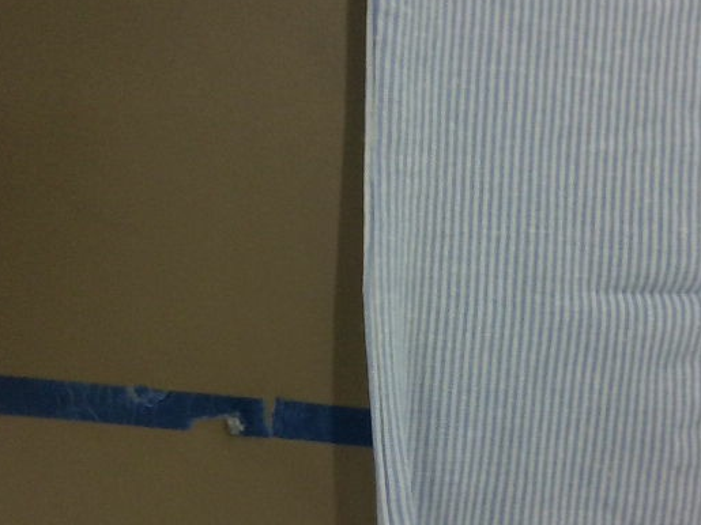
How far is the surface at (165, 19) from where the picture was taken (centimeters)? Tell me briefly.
The distance from the camera to the surface at (165, 19) is 16.4 centimeters.

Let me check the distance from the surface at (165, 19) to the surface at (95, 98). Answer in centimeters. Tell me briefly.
The surface at (165, 19) and the surface at (95, 98) sit about 2.7 centimeters from each other.

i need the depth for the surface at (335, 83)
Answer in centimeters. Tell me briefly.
The distance between the lens and the surface at (335, 83) is 16.7 centimeters.

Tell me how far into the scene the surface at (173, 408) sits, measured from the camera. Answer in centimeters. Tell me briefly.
The surface at (173, 408) sits 16.6 centimeters from the camera.

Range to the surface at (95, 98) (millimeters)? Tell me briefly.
The surface at (95, 98) sits 163 millimeters from the camera.

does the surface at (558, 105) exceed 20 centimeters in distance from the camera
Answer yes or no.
no

